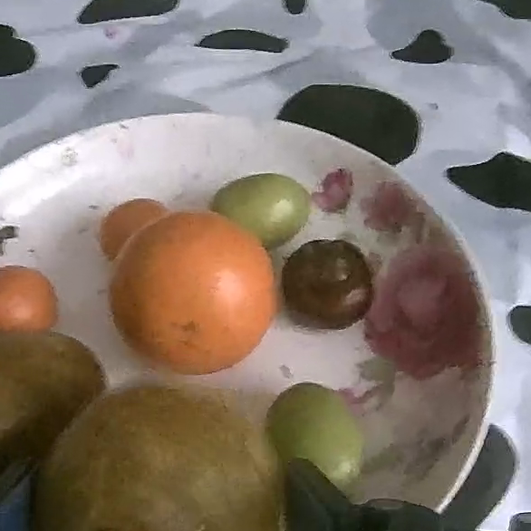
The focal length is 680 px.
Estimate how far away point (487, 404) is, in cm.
17.7
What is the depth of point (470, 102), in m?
0.314
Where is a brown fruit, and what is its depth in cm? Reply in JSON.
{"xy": [159, 499], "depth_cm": 11.2}
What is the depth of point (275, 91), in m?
0.333
